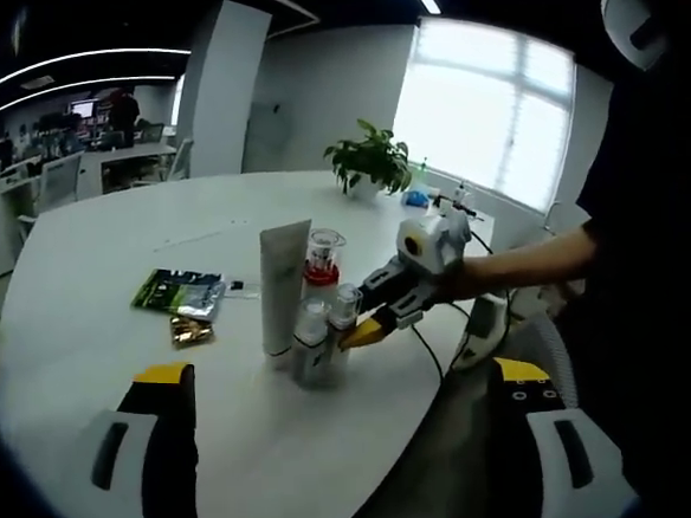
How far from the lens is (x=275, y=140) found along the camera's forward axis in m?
3.235

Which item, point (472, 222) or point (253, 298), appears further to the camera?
point (472, 222)

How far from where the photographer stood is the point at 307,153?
3010 mm

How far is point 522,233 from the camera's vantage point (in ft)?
6.284

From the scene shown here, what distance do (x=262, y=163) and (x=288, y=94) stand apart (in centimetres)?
114.8

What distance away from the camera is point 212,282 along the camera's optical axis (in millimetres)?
394

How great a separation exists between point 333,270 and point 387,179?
2.778ft

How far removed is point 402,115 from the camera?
2.284 meters

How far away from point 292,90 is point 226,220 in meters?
3.156

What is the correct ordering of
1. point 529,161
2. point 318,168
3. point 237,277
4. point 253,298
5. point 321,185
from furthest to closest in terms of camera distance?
1. point 318,168
2. point 529,161
3. point 321,185
4. point 237,277
5. point 253,298

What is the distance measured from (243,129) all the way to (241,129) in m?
0.021

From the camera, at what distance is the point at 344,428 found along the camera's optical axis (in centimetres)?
23.3

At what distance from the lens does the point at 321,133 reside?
2817mm

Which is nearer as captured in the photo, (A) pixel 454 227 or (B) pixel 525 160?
(A) pixel 454 227

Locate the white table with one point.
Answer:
[102, 263]

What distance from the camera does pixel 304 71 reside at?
8.710ft

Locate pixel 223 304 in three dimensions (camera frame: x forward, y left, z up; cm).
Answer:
(36.3, 19.6, -7.5)

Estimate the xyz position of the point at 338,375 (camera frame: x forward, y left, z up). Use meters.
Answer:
(0.301, 0.008, -0.152)
